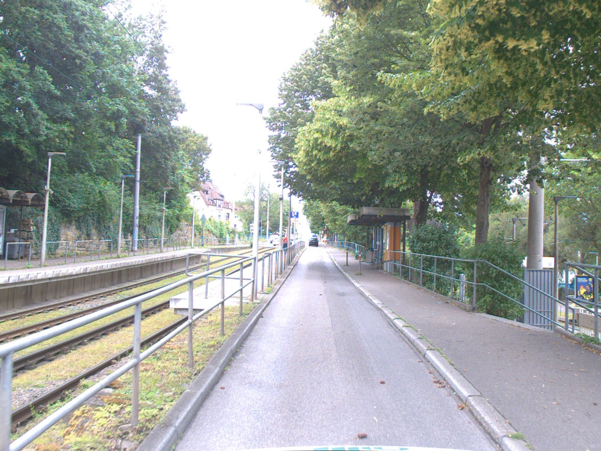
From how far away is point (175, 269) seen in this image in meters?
42.2

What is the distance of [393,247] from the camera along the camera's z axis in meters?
25.7

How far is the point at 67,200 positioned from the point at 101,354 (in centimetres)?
2072

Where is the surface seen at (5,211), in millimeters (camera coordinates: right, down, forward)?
(-12579, -552, 26523)

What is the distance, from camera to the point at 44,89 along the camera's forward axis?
80.6 ft

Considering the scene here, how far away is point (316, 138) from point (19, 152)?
1307 centimetres

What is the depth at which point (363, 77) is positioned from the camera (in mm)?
13657

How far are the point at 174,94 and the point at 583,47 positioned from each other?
1804 inches

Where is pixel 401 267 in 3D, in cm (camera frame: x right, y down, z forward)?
(431, 171, 2570)

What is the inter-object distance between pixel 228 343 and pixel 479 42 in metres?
4.82

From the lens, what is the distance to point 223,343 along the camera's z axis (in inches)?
318

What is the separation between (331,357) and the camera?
7298 millimetres

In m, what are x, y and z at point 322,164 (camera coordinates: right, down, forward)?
(0.94, -2.44, 25.35)

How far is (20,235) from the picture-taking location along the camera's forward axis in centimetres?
2773

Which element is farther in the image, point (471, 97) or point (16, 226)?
point (16, 226)

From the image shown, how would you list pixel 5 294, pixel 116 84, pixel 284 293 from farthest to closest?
pixel 116 84 → pixel 5 294 → pixel 284 293

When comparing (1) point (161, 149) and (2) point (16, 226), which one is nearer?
(2) point (16, 226)

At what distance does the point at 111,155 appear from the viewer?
3903cm

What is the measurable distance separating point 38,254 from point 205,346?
22.6 meters

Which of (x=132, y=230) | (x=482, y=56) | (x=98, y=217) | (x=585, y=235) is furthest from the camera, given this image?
(x=585, y=235)

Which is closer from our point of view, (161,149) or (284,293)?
(284,293)

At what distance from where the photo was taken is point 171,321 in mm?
17526

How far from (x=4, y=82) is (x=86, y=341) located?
45.7 ft
